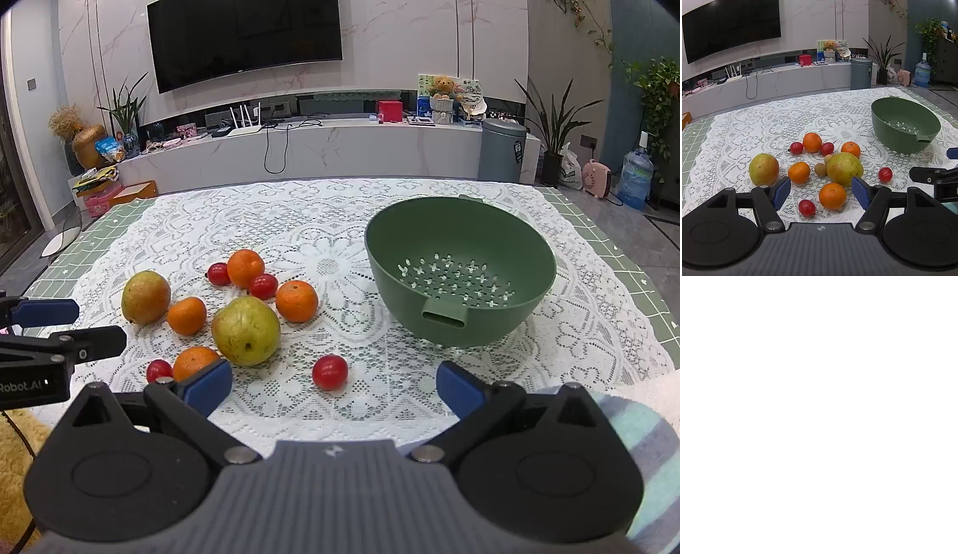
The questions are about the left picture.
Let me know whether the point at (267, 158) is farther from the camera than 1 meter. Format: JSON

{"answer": true}

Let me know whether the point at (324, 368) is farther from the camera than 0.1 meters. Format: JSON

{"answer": true}

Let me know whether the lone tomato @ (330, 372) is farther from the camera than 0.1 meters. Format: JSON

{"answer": true}

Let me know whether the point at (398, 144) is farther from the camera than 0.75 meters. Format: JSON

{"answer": true}

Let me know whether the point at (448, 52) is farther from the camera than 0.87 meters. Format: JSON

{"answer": true}

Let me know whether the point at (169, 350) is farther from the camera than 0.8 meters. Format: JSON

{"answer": false}

